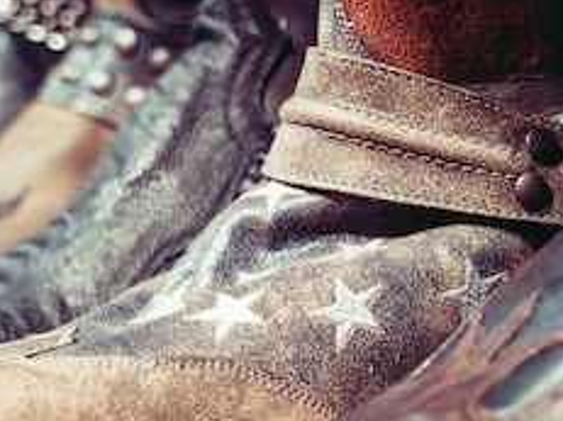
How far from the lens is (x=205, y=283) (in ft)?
2.59

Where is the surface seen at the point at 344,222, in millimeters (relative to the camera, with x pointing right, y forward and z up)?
(29, 775, -6)

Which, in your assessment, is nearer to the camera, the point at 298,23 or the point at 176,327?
the point at 176,327

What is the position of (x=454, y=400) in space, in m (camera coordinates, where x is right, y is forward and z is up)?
(0.06, 0.54, -0.06)

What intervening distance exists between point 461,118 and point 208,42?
0.28 m

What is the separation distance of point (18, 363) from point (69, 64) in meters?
0.53

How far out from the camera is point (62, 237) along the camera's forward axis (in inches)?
40.1

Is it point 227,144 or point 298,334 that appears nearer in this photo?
point 298,334

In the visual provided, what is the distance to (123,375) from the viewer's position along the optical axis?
2.43 ft

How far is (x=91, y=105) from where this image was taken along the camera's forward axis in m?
1.22

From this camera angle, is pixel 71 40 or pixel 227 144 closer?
pixel 227 144

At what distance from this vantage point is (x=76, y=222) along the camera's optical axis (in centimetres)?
102

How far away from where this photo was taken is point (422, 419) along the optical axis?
1.77ft

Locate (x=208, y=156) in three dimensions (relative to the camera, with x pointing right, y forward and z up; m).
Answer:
(-0.04, 0.96, 0.03)

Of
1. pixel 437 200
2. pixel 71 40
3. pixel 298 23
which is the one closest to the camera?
pixel 437 200

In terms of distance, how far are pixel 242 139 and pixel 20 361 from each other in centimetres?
24

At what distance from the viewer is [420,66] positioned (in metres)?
0.77

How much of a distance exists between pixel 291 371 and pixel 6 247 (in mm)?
513

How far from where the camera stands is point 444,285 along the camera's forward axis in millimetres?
752

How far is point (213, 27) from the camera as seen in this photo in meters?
0.99

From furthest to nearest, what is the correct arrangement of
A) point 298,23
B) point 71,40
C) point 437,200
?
point 71,40 → point 298,23 → point 437,200

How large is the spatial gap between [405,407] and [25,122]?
0.76 meters

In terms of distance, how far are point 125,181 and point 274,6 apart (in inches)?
5.3
